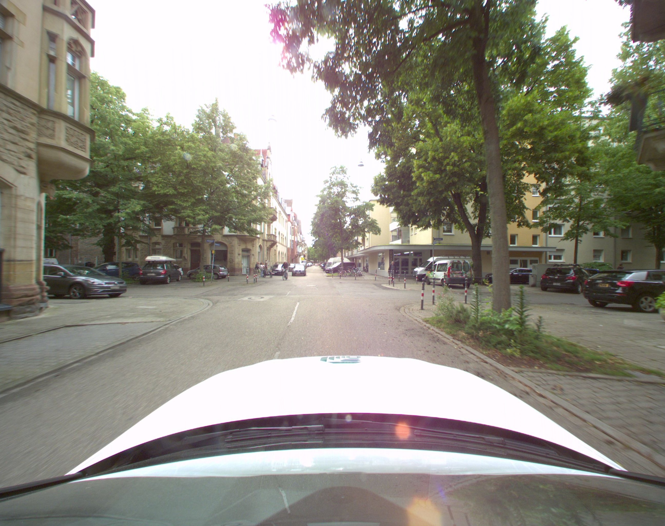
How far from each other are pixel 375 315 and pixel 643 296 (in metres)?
9.31

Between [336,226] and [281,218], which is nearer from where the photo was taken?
[336,226]

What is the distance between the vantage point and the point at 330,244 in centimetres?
5408

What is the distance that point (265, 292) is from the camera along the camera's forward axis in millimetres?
12432

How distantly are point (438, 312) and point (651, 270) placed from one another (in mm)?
9021

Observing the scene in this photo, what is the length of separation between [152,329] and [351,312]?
16.4ft

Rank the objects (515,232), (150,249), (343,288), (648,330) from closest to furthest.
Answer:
(648,330)
(343,288)
(515,232)
(150,249)

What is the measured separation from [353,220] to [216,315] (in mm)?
23866

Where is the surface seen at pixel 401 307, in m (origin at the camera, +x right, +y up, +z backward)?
(2.25, -1.58, -8.69)

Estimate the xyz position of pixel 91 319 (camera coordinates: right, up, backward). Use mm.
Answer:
(-6232, -1451, -6306)

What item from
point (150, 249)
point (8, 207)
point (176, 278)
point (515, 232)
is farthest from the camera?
point (150, 249)

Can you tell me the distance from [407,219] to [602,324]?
12.3 m

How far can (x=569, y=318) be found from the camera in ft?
22.0

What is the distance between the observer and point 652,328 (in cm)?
566

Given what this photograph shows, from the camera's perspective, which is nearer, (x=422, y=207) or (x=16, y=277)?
(x=16, y=277)

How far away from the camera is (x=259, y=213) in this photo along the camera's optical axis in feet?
62.6

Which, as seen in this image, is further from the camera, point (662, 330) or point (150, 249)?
point (150, 249)

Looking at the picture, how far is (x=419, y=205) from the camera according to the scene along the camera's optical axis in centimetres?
1598

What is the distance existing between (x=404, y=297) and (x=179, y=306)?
9.10 metres

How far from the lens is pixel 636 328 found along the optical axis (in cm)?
556

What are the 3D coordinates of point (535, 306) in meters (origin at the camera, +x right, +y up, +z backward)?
(7.44, -1.66, -9.33)

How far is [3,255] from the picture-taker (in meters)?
5.92

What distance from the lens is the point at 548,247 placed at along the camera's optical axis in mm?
25721
